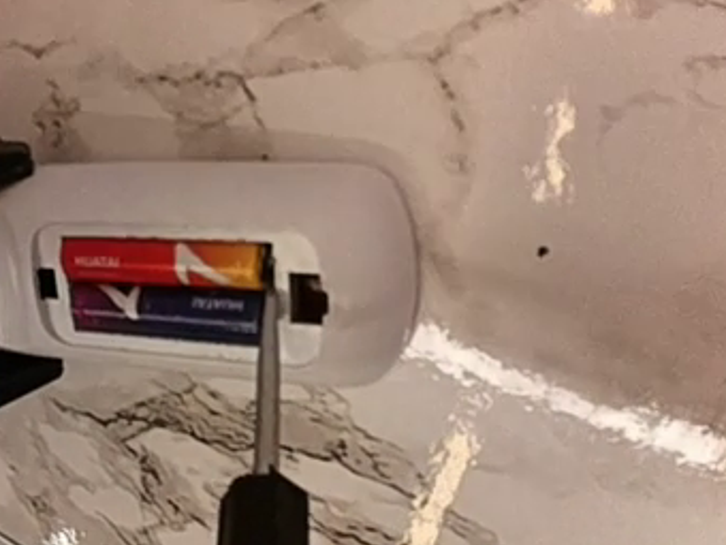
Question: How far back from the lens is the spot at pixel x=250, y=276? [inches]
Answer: About 5.3 in

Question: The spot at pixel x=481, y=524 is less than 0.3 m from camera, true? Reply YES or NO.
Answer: YES

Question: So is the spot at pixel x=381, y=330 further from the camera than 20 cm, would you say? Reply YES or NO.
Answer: NO

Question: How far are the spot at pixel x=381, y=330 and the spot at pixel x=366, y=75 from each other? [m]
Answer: About 0.049 m

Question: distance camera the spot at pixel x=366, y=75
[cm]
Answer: About 14.1 cm

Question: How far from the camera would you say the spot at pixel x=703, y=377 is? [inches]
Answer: About 5.3 in

